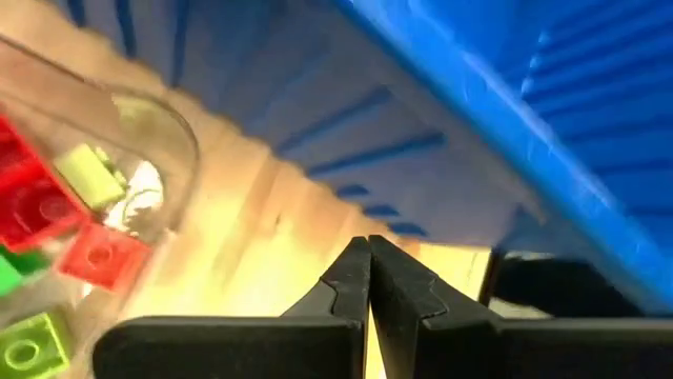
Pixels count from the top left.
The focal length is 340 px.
How much farther into the scene does the point at (286, 248) lie than the point at (535, 147)?
A. 78 millimetres
B. 37 millimetres
C. 162 millimetres
=> C
Depth estimate for the point at (149, 281), please.
A. 229 millimetres
B. 346 millimetres
=> A
Is the point at (109, 191) at a shallower depth than the point at (301, 239)?
A. Yes
B. No
=> A
From the viewpoint of this shot, is the point at (459, 52) under 50 millimetres away?
A. No
B. Yes
=> A
Give the depth of the point at (350, 316) relative to the camera.
A. 58 millimetres
B. 29 millimetres
=> A
Estimate the true distance between the point at (535, 147) and the point at (350, 316).
A. 88 millimetres
B. 151 millimetres
=> A
